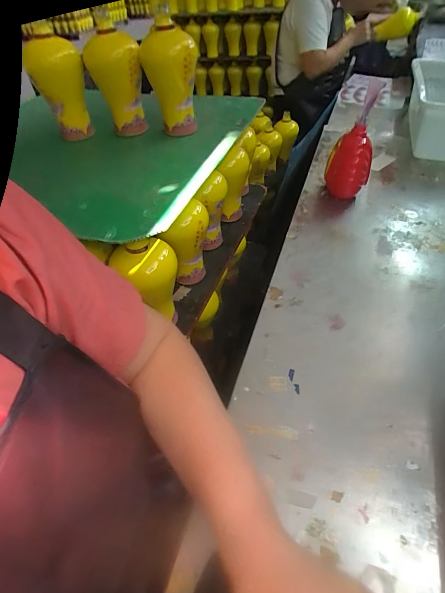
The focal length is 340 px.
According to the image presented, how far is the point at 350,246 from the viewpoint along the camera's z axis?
67.2cm

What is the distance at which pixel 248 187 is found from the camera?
3.057 ft

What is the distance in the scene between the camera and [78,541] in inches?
9.12

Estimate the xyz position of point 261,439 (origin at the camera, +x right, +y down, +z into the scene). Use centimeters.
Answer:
(4.8, 17.3, 41.1)

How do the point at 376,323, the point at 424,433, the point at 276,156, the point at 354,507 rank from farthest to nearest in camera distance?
1. the point at 276,156
2. the point at 376,323
3. the point at 424,433
4. the point at 354,507

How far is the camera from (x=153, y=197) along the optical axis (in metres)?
0.532

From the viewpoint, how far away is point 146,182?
564 millimetres

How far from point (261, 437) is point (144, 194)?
15.56 inches

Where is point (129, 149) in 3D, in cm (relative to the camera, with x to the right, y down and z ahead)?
(-18.7, -29.6, 68.0)

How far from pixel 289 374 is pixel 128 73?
563 mm

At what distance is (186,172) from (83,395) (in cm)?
43.0

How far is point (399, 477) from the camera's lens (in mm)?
390

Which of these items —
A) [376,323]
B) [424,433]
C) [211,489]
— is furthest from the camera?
[376,323]

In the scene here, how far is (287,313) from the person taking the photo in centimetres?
56.1

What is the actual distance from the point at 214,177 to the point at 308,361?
1.298ft

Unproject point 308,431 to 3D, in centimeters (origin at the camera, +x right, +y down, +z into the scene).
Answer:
(10.7, 16.8, 42.3)

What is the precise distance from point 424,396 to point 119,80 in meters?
0.702

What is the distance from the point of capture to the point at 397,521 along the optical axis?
0.360 m

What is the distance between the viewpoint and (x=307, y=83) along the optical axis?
1.185 meters

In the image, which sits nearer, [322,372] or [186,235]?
[322,372]

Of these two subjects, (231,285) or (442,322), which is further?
(231,285)

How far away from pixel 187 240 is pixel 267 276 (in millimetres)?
501

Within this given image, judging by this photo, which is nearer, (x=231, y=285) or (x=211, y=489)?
(x=211, y=489)
